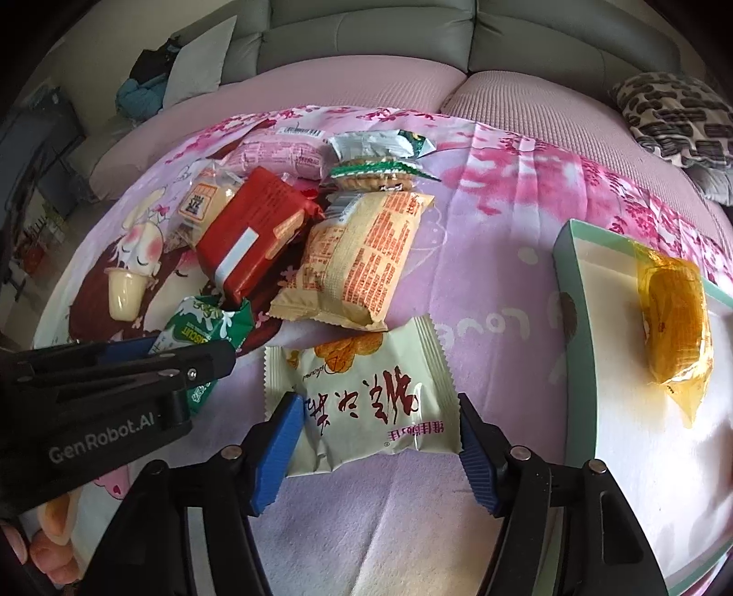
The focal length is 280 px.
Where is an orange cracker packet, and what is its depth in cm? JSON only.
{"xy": [347, 278], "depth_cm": 12.5}
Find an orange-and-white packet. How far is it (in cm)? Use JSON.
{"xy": [375, 392], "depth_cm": 10.4}
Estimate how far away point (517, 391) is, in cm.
11.9
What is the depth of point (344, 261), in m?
0.13
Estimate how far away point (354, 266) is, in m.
0.13
